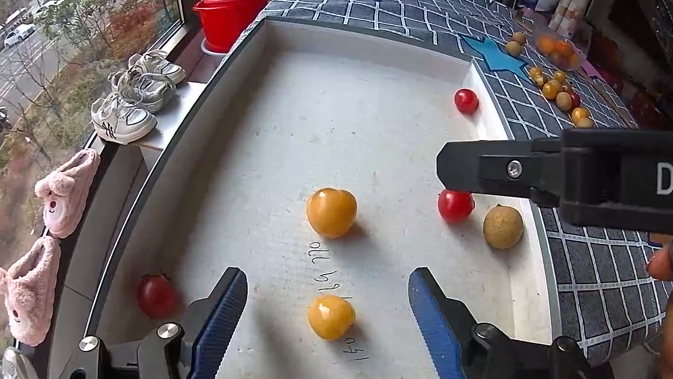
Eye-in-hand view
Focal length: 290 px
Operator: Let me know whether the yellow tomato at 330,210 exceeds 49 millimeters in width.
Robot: No.
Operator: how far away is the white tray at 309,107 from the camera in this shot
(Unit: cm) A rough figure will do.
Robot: It's about 21 centimeters away.
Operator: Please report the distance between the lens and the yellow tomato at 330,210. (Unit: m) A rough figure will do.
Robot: About 0.14 meters.
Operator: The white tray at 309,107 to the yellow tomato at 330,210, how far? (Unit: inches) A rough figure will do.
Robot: About 4 inches apart.
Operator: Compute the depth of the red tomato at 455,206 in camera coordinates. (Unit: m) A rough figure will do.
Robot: Its depth is about 0.15 meters.
